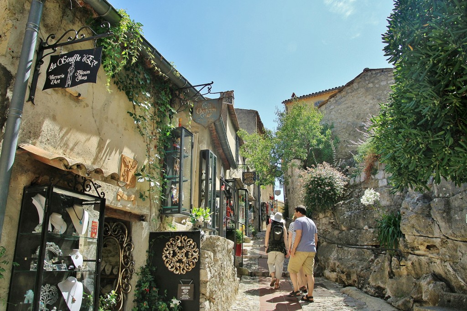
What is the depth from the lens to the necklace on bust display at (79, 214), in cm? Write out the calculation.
Edges: (74, 204), (82, 225)
Real size across the view ≈ 27.9 cm
Size in the image = √((82 - 74)² + (225 - 204)²) = 22 px
Focal length ≈ 350 px
Distance from the camera = focal length · real size / size in the image = 350 · 27.9 / 22 = 443.9 cm
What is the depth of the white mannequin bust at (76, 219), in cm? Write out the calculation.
Edges: (73, 205), (85, 232)
Real size across the view ≈ 37.6 cm
Size in the image = √((85 - 73)² + (232 - 205)²) = 30 px
Distance from the camera = focal length · real size / size in the image = 350 · 37.6 / 30 = 438.7 cm
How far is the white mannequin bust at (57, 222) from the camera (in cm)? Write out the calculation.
Edges: (53, 212), (62, 234)
Real size across the view ≈ 27.4 cm
Size in the image = √((62 - 53)² + (234 - 212)²) = 24 px
Distance from the camera = focal length · real size / size in the image = 350 · 27.4 / 24 = 399.6 cm
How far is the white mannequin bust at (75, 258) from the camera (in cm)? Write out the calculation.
Edges: (73, 249), (81, 267)
Real size across the view ≈ 24.7 cm
Size in the image = √((81 - 73)² + (267 - 249)²) = 20 px
Distance from the camera = focal length · real size / size in the image = 350 · 24.7 / 20 = 432.2 cm
